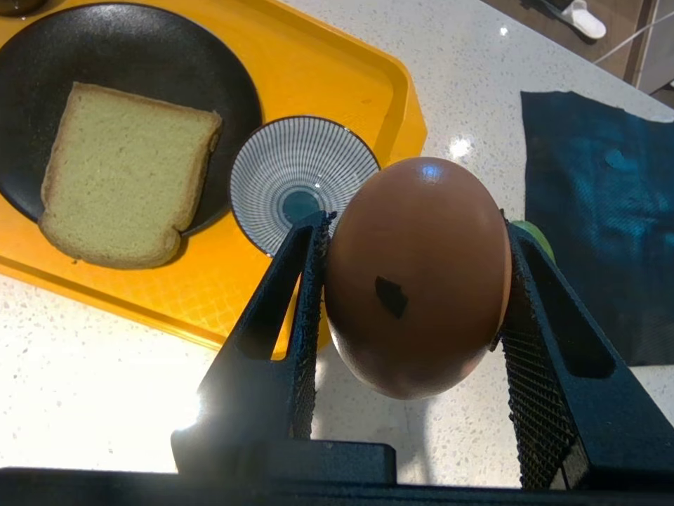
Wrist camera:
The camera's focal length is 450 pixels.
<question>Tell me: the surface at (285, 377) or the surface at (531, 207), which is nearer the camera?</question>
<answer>surface at (285, 377)</answer>
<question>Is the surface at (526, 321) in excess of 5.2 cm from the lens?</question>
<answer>yes</answer>
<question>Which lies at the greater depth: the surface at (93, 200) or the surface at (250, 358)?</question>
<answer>surface at (93, 200)</answer>
